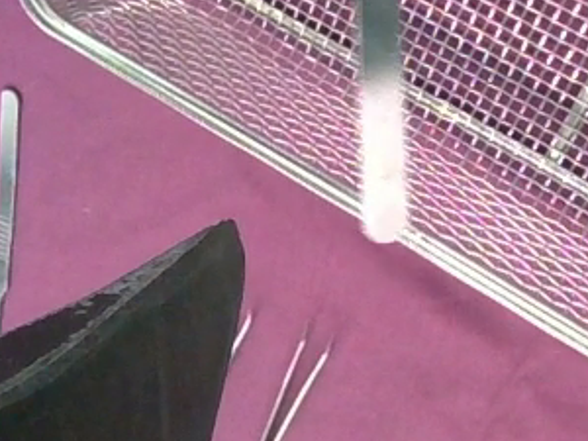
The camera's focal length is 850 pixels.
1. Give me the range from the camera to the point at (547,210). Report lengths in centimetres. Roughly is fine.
Around 29 centimetres
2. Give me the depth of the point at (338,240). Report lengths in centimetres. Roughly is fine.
Around 34 centimetres
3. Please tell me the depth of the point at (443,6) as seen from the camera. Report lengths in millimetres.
Around 290 millimetres
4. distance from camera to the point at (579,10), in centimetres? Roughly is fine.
Around 27 centimetres
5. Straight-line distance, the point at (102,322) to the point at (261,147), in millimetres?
Around 162 millimetres
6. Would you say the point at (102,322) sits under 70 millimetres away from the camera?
Nope
